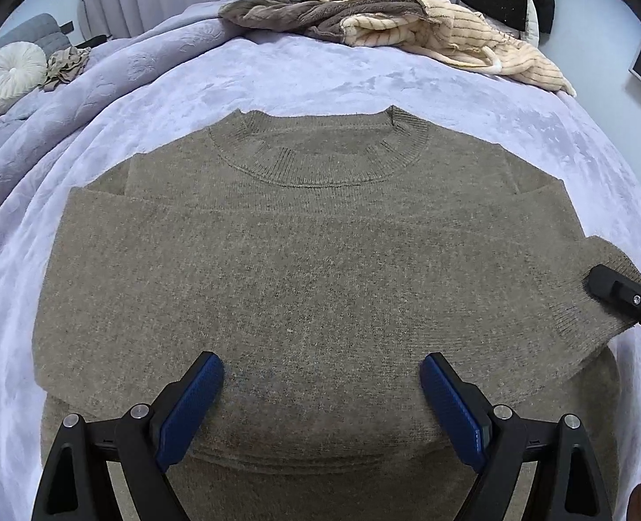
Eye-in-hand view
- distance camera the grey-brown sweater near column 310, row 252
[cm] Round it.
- about 15 centimetres
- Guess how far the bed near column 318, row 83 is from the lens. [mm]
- about 252 millimetres
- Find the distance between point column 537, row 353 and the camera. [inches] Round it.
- about 5 inches
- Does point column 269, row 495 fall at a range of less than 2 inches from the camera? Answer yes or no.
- no
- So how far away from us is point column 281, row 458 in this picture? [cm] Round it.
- about 10 centimetres
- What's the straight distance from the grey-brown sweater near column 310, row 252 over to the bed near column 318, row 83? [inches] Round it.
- about 8 inches
